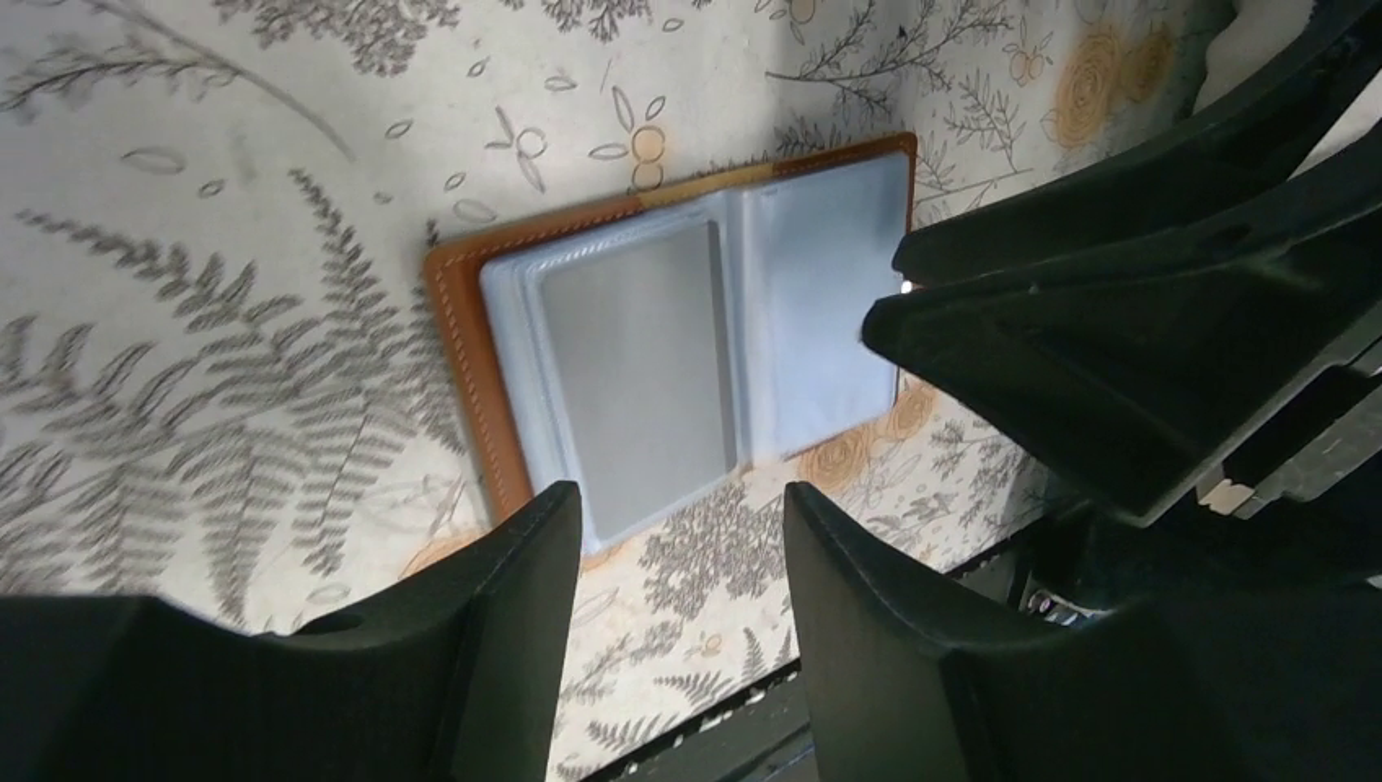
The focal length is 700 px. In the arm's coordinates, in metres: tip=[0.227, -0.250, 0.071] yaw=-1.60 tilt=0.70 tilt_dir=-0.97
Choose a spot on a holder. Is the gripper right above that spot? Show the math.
Holder: pixel (463, 349)
Spot straight below the gripper: (580, 397)
Gap right in the picture ≈ -0.026 m
Gap up in the picture ≈ 0.017 m
Picture right, in the arm's axes = (cos(yaw), sin(yaw)) = (cos(-1.60), sin(-1.60)) = (-0.029, -1.000)
Picture up, in the arm's axes = (-sin(yaw), cos(yaw)) = (1.000, -0.029)
Move = gap right · picture right + gap up · picture up = -0.026 · (-0.029, -1.000) + 0.017 · (1.000, -0.029) = (0.018, 0.026) m
Target = tip + move = (0.227, -0.250) + (0.018, 0.026) = (0.245, -0.224) m
Length of the move = √(0.018² + 0.026²) = 0.032 m
Lined up (within 0.02 m)? 0.032 ≥ 0.02, so no
